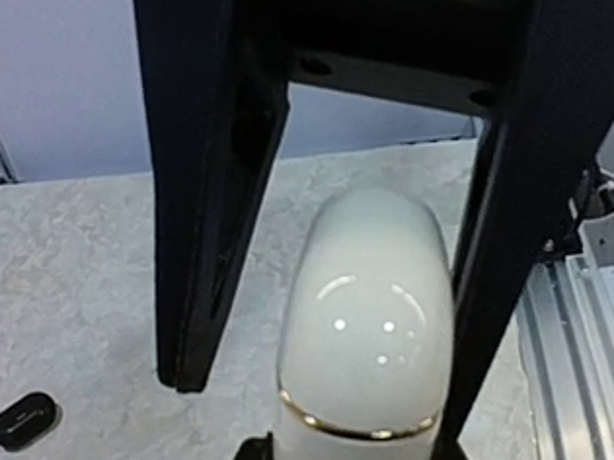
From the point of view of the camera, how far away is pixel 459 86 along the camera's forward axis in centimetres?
13.8

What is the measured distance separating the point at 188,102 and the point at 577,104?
0.058 meters

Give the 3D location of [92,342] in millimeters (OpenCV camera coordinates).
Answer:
(-216, 117, 647)

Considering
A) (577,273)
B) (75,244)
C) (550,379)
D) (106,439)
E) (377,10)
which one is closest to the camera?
(377,10)

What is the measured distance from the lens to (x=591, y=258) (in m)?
0.604

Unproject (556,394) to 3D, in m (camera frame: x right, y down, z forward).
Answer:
(0.195, 0.136, 0.495)

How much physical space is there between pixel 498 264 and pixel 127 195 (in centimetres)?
80.8

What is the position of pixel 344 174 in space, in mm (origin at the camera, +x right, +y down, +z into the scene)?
(45, -67, 802)

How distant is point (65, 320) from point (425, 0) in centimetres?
64.0

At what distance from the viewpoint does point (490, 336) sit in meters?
0.098

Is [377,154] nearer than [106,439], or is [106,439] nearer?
[106,439]

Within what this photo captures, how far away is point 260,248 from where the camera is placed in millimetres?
718

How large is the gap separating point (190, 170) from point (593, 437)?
45.6 centimetres

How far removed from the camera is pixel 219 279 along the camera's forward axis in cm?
12.3

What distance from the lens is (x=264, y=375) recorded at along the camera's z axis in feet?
1.892

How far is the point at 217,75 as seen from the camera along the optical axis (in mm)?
97

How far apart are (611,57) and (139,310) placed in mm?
635

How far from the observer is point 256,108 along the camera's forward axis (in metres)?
0.138

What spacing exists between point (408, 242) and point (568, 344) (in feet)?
1.616

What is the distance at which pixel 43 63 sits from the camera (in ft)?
2.902

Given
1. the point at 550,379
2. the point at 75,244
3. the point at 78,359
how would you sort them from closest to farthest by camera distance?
the point at 550,379, the point at 78,359, the point at 75,244

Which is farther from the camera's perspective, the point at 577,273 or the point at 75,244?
the point at 75,244

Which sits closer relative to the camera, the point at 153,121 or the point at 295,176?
the point at 153,121
